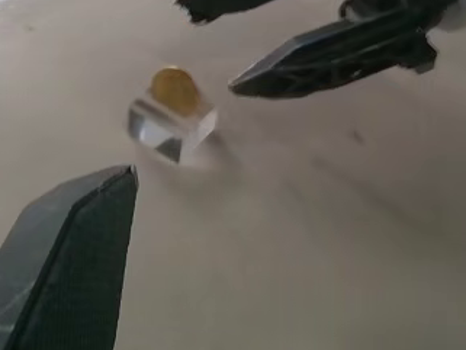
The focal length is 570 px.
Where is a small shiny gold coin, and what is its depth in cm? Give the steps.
Pixel: (176, 90)
Edge pixels: (154, 75), (199, 104)
Apparent span = sqrt((199 - 154)^2 + (104 - 75)^2) = 54 px
Physical span ≈ 2.4 cm
Distance from the camera = focal length * physical span / apparent span = 570 * 2.4 / 54 = 25.3 cm
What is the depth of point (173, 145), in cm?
24.0
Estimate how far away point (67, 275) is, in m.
0.067
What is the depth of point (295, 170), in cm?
24.8
